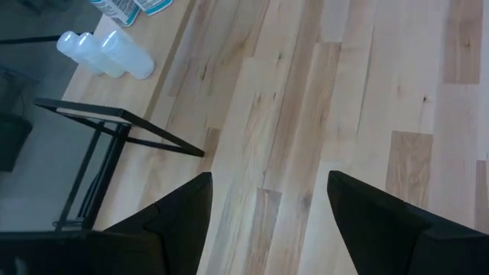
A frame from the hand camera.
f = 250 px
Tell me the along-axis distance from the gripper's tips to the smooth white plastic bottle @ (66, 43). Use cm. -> 25.8 cm.
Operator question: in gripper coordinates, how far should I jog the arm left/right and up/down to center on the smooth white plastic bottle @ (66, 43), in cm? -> Left: 25.4 cm / up: 6.6 cm.
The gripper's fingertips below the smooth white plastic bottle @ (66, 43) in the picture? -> Yes.
